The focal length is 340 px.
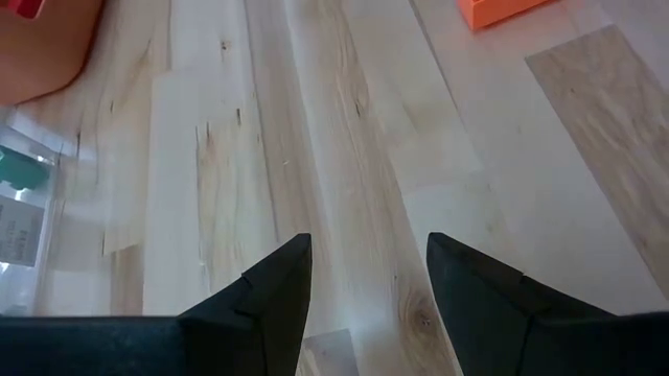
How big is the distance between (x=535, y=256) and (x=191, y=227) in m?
0.201

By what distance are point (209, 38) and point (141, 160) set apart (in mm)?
120

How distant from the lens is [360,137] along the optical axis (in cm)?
20.7

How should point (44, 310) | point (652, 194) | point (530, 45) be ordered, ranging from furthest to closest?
1. point (44, 310)
2. point (530, 45)
3. point (652, 194)

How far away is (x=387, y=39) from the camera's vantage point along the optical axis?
0.227 m

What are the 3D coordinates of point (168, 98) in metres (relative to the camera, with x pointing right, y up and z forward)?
(-0.141, 0.078, 0.280)

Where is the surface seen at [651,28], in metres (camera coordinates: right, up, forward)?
(0.161, 0.084, 0.172)

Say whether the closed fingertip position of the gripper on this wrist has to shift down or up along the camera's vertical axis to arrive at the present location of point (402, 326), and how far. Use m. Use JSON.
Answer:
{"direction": "down", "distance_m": 0.045}

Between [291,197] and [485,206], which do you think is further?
[291,197]

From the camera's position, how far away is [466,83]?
0.196 m

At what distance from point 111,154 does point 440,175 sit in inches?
10.38

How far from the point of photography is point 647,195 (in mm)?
147

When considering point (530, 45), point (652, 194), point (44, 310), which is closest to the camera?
point (652, 194)

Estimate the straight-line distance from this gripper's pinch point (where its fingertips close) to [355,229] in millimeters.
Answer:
77

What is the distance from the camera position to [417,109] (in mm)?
201

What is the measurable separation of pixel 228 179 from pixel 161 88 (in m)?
0.127

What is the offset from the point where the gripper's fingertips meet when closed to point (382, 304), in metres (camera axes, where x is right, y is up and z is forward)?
(0.012, -0.037, 0.059)

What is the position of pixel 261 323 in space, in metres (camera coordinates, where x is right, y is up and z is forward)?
(-0.013, -0.023, 0.059)

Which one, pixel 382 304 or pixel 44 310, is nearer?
pixel 382 304

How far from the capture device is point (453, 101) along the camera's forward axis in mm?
195

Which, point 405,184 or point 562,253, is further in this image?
point 405,184

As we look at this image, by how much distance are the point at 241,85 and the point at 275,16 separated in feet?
0.221

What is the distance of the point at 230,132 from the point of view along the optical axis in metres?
0.244

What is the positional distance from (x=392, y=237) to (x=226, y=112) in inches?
6.23

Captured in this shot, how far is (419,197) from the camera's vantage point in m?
0.181

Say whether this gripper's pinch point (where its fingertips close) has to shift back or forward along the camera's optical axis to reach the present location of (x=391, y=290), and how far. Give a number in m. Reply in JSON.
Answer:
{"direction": "forward", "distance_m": 0.060}

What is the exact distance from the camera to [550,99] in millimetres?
177
